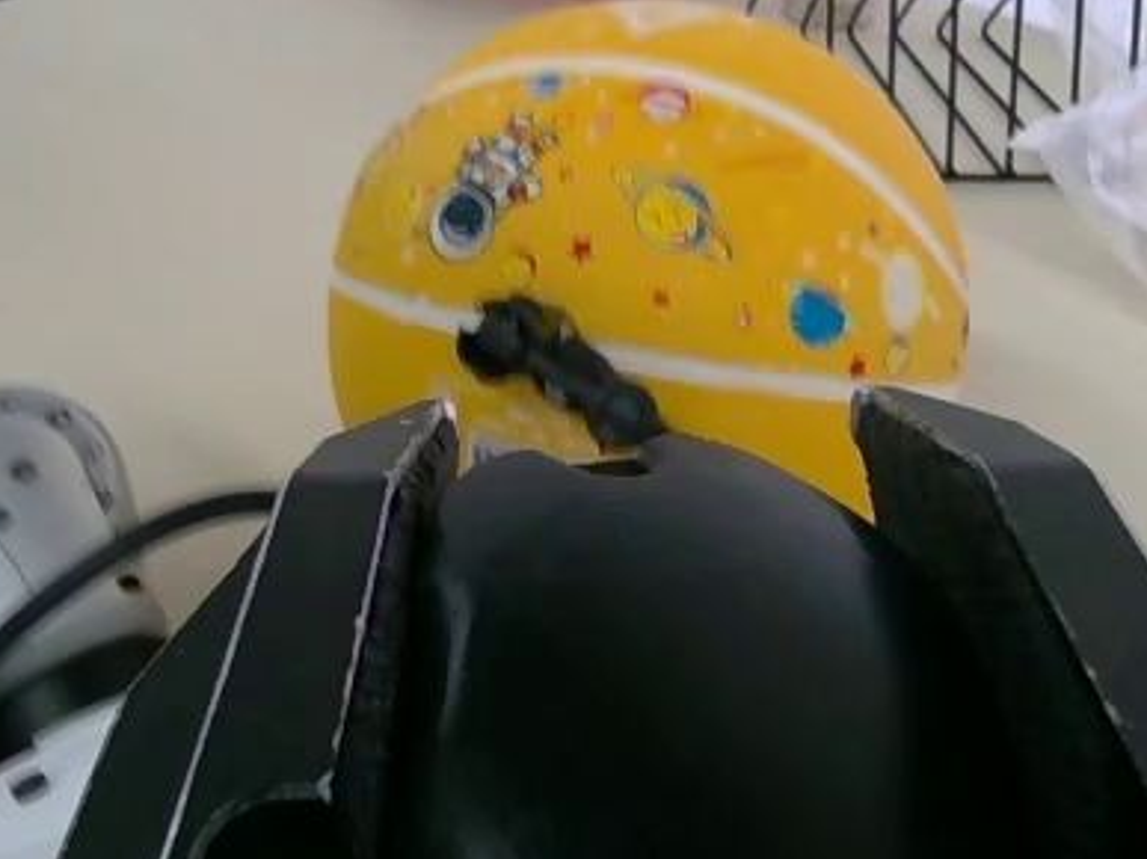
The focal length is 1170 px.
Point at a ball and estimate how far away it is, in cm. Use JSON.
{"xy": [647, 253], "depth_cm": 26.3}
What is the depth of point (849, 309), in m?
0.275
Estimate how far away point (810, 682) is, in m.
0.067
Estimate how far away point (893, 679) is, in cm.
6.9
